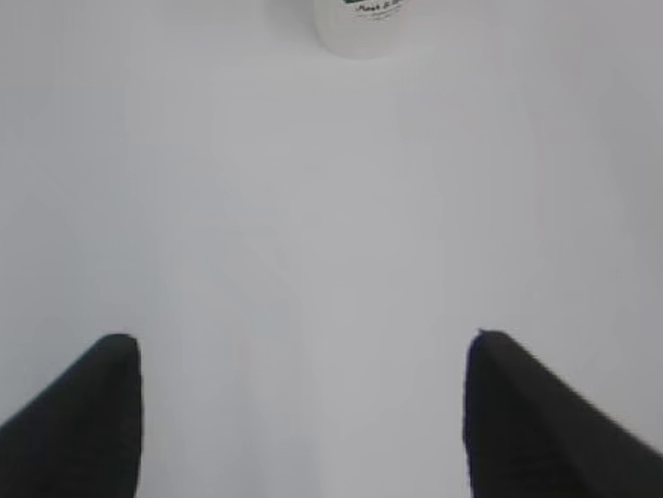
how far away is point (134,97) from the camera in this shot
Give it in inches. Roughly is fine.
19 in from the camera.

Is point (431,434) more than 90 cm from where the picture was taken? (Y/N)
N

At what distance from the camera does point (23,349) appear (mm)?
Depth: 382 mm.

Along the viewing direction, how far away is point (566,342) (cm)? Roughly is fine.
About 39 cm from the camera.

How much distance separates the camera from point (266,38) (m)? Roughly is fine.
Around 0.52 m.

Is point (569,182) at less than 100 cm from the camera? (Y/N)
Y

